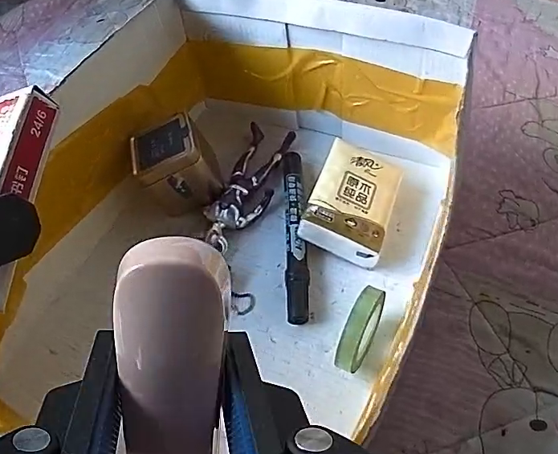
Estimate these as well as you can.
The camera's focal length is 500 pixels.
Judge whether the surface at (x=543, y=83) lies more than 800 millimetres away from the camera. Reply YES or NO. -> NO
Judge whether the surface at (x=512, y=31) lies more than 200 millimetres away from the camera. Reply YES or NO. -> YES
Judge whether the surface at (x=420, y=342) lies more than 220 millimetres away from the camera. Reply YES or NO. -> YES
Judge whether the surface at (x=65, y=80) lies more than 100 millimetres away from the camera. Reply YES or NO. -> YES
